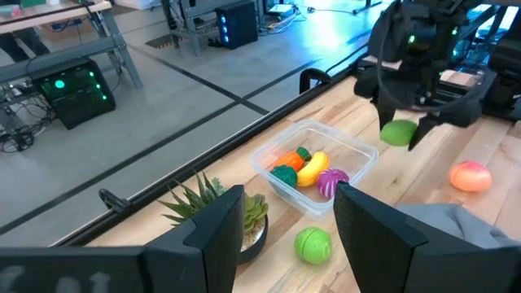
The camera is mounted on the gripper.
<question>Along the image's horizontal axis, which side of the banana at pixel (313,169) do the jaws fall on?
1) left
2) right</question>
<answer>1</answer>
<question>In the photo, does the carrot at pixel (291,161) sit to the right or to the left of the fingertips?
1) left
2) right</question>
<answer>2</answer>
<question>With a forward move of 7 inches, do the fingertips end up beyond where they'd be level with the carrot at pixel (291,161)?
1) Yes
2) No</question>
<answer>2</answer>
